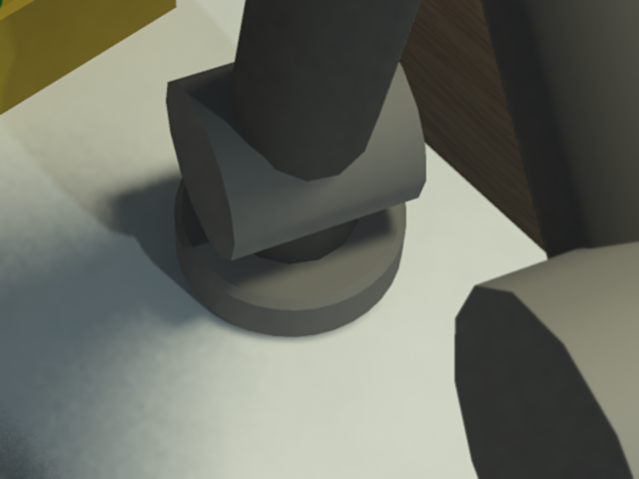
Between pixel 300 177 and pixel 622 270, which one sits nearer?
pixel 622 270

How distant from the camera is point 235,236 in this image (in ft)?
2.719

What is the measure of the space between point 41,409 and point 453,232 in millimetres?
246

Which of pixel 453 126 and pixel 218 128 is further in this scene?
pixel 453 126

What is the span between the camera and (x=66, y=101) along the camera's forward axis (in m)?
0.995

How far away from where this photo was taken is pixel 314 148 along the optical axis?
792mm

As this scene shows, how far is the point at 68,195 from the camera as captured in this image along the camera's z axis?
3.144 ft

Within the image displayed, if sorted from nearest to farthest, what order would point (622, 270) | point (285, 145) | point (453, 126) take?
point (622, 270) < point (285, 145) < point (453, 126)

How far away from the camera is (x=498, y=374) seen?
14.57 inches

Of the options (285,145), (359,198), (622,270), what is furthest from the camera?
(359,198)

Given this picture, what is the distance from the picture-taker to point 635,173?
36.2 centimetres

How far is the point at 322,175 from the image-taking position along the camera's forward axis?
2.707 feet

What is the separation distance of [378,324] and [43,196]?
0.201m

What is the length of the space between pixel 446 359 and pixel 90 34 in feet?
0.929

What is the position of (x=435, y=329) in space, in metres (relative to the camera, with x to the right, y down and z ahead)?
(0.062, 0.048, 0.920)

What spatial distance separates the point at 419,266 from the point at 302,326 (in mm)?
82

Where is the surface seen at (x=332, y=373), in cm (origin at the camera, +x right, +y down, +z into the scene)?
(0.7, 7.0, 90.2)

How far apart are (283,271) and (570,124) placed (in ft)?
1.725

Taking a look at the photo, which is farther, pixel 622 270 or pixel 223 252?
pixel 223 252

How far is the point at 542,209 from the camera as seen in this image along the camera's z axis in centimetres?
38.7

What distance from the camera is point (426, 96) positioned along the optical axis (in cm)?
113.8

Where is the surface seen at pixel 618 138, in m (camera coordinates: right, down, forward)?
(0.064, -0.022, 0.366)

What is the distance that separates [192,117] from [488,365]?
1.562ft
